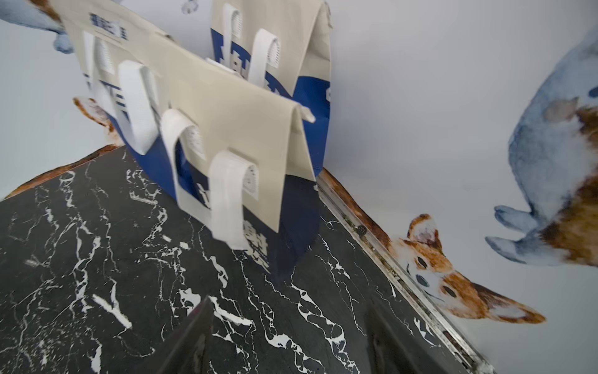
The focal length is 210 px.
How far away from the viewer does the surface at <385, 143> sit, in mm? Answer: 299
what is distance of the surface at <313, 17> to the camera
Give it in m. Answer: 0.203
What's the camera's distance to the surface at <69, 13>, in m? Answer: 0.212
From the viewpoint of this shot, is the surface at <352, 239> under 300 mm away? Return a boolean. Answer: false
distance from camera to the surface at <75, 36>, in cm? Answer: 22.8
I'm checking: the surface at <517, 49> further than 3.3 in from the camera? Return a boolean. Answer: true
